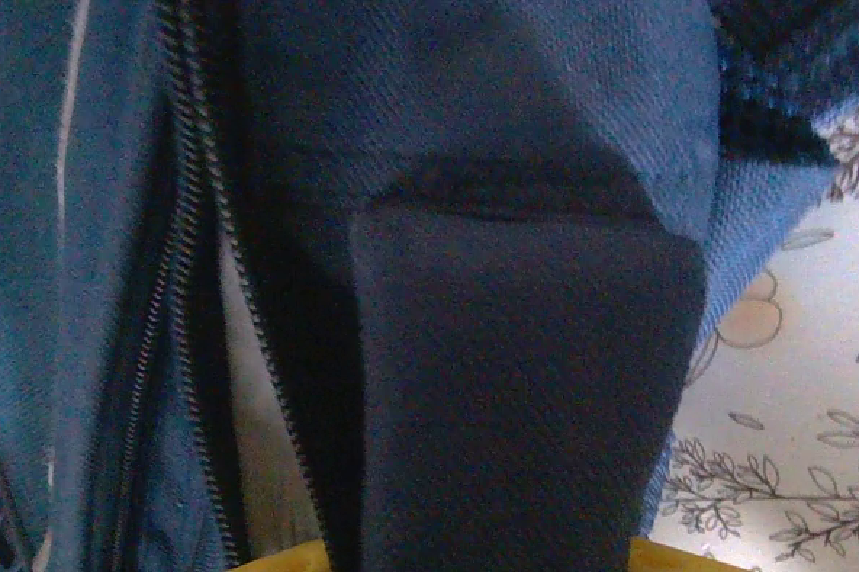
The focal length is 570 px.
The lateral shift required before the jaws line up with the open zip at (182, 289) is 48 mm to the left.
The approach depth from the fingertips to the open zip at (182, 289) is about 18 mm.
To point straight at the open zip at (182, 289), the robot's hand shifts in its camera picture up.
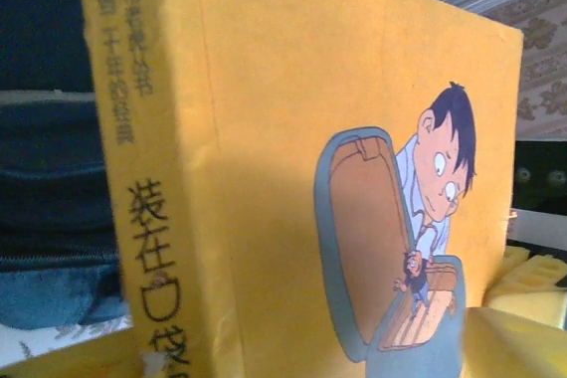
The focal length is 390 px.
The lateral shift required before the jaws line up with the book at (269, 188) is 11 mm to the left.
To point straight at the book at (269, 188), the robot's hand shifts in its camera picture up.
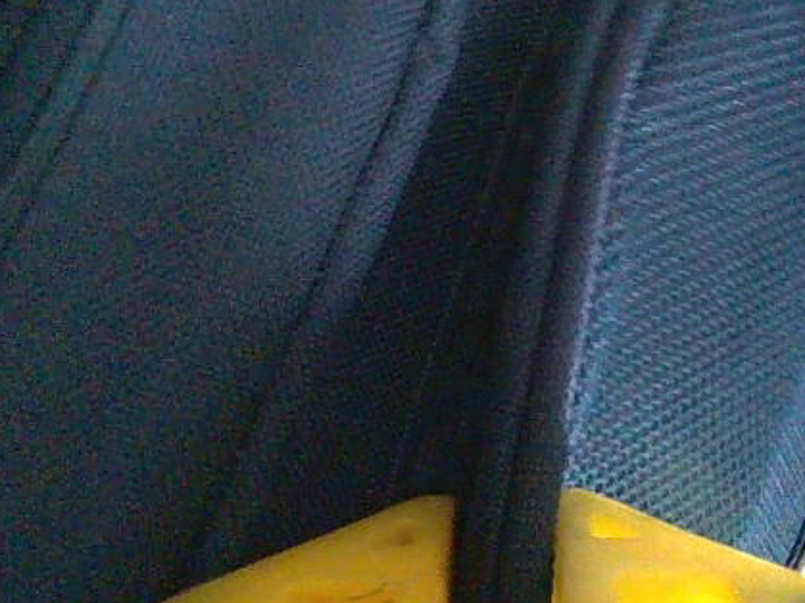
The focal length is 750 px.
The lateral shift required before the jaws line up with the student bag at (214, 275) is 35 mm to the left.
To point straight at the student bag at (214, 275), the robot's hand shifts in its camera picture up.
